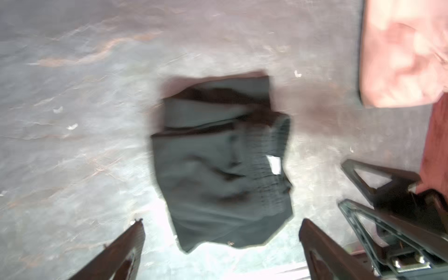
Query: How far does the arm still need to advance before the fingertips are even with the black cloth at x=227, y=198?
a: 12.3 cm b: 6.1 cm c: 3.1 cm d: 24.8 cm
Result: a
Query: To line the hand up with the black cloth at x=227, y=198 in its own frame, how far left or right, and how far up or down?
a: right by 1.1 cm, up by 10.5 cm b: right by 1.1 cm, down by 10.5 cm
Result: b
